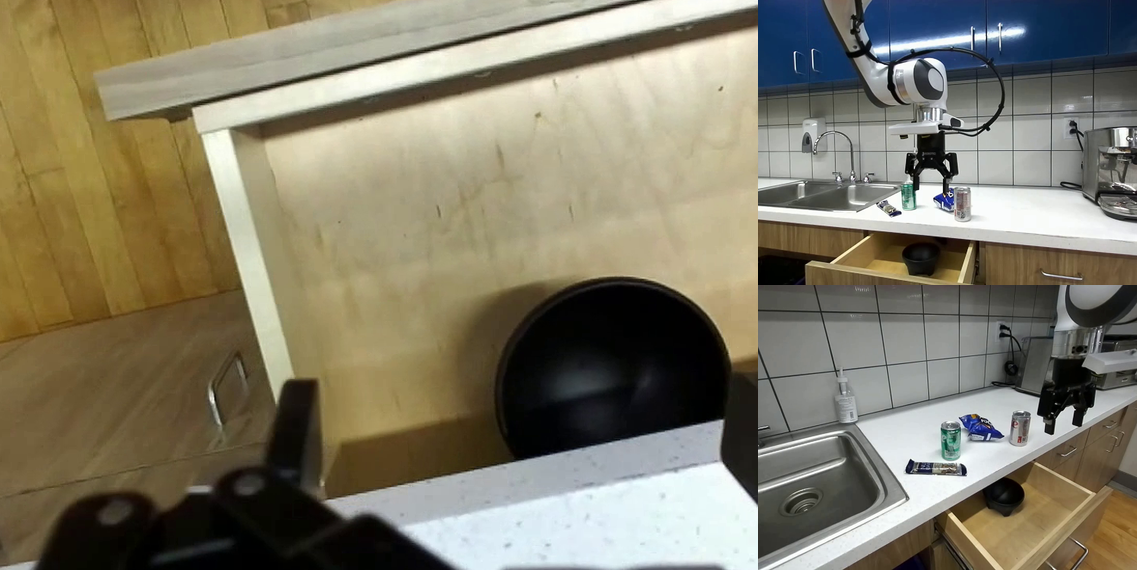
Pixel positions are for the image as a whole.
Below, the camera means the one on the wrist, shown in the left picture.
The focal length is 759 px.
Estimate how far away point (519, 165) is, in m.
0.416
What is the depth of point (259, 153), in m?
0.399
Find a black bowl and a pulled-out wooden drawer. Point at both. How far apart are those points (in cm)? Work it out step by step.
Black bowl: pixel (613, 359), depth ≈ 41.0 cm
Pulled-out wooden drawer: pixel (541, 205), depth ≈ 42.2 cm
Offset across the image ≈ 9.2 cm
Depth offset = 42.2 − 41.0 = 1.2 cm
Total distance = √(offset across the image² + depth offset²) = √(9.2² + 1.2²) = 9.3 cm
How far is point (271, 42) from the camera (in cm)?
30.1
